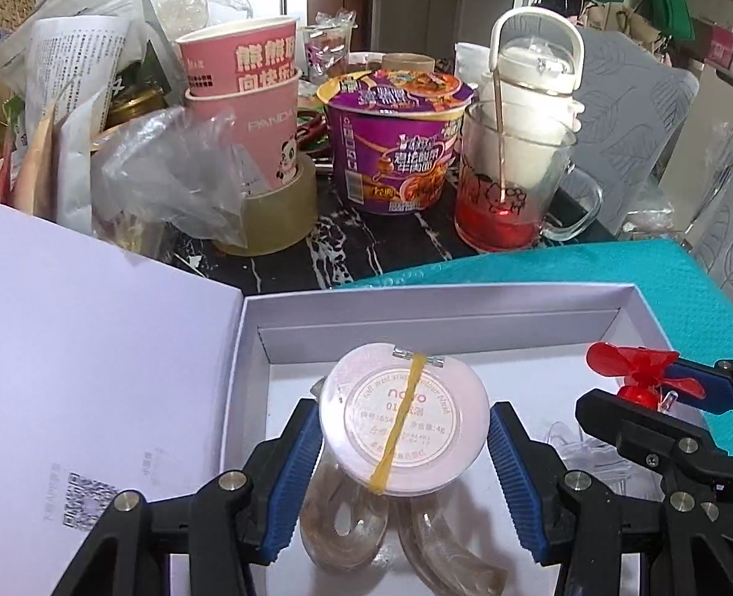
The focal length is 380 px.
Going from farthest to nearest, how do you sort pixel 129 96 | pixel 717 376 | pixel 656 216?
pixel 656 216
pixel 129 96
pixel 717 376

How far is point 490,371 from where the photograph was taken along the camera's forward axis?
0.196 metres

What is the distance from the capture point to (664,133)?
36.6 centimetres

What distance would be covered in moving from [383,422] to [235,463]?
64 mm

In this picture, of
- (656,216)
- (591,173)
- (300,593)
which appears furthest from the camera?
(656,216)

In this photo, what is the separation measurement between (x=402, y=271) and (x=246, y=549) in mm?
214

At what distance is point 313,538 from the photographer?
109 millimetres

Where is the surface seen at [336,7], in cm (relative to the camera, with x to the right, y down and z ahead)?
(-33.4, -260.4, 262.5)

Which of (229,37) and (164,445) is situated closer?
(164,445)

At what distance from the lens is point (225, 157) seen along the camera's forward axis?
19.6 cm

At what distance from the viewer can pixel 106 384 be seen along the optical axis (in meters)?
0.105

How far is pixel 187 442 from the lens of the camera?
0.110m

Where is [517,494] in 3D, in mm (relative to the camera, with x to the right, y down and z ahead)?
(37, 50, 80)

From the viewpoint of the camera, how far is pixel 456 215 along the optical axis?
0.936 ft

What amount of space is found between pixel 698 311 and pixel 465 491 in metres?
0.250

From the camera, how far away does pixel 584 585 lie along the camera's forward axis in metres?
0.042

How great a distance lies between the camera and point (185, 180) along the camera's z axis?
0.172 meters

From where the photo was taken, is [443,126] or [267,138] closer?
[267,138]

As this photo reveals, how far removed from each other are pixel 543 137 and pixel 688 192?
1.403m

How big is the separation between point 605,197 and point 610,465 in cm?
46.9

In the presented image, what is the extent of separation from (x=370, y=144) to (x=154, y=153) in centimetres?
16.6

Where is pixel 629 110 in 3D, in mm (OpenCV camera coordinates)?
(389, -292, 412)

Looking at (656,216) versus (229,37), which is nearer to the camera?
(229,37)
